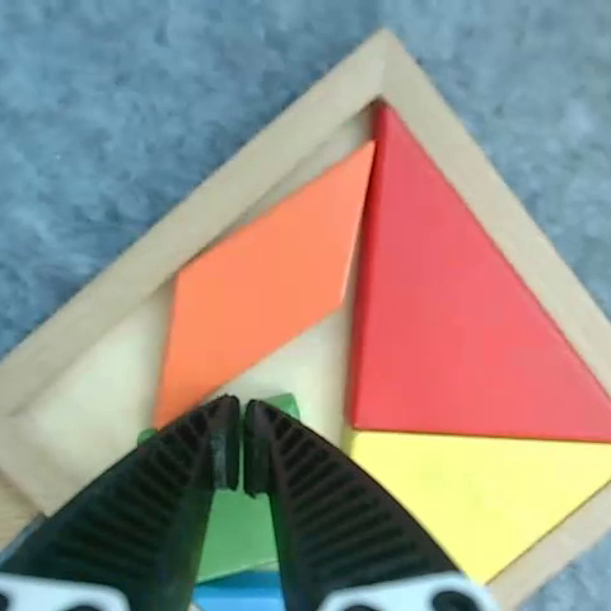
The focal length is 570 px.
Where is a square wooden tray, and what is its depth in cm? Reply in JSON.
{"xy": [185, 241], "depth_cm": 12.0}
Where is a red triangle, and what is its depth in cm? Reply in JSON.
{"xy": [451, 331], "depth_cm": 12.7}
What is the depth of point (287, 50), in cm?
12.6
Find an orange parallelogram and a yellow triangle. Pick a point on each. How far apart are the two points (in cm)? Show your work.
Orange parallelogram: pixel (260, 287), depth: about 12.1 cm
Yellow triangle: pixel (476, 489), depth: about 13.3 cm
Difference across the image: about 6.8 cm
Depth difference = 13.3 - 12.1 = 1.2 cm
Total distance = sqrt(difference across the image^2 + depth difference^2) = sqrt(6.8^2 + 1.2^2) = 6.9 cm
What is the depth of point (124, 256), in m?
0.12
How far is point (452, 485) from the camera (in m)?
0.13
